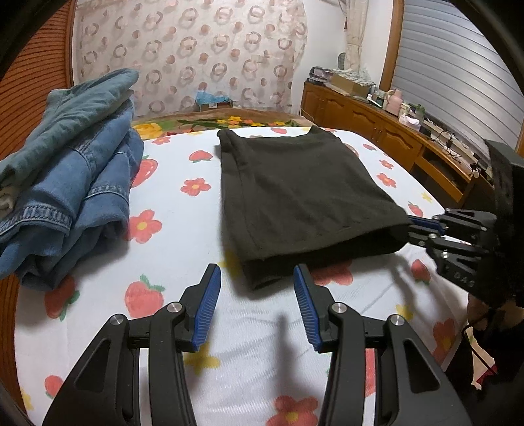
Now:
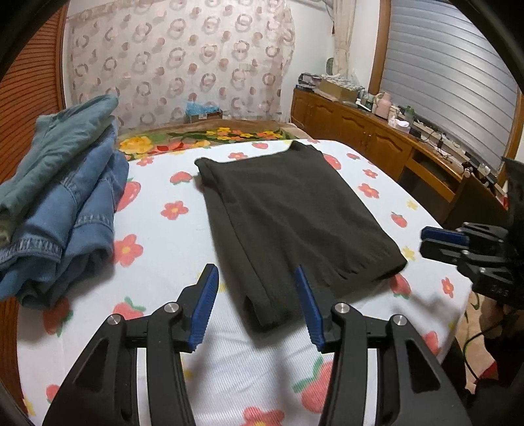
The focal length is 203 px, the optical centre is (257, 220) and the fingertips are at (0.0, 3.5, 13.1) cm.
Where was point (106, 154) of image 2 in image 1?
[124, 127]
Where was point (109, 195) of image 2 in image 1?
[126, 168]
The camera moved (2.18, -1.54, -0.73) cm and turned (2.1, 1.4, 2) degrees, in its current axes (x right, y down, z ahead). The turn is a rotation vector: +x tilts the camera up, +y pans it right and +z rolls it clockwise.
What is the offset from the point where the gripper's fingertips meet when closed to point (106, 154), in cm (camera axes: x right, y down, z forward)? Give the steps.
In image 1: (124, 127)
Lens distortion: too large to triangulate
Estimated depth ~ 18.5 cm
Right of the camera ~ -18.2 cm
Down from the camera ~ -7.9 cm
Offset = (right, down, depth) - fingertips = (-18.2, -7.9, 18.5) - (0.0, 3.5, 13.1) = (-18.2, -11.4, 5.4) cm
Would closing now pinch that exact spot? no
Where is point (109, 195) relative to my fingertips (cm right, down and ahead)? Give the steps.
In image 1: (126, 168)
Lens distortion: too large to triangulate
Estimated depth ~ 18.1 cm
Right of the camera ~ -16.5 cm
Down from the camera ~ -2.8 cm
Offset = (right, down, depth) - fingertips = (-16.5, -2.8, 18.1) - (0.0, 3.5, 13.1) = (-16.5, -6.3, 5.0) cm
Would closing now pinch that exact spot? no
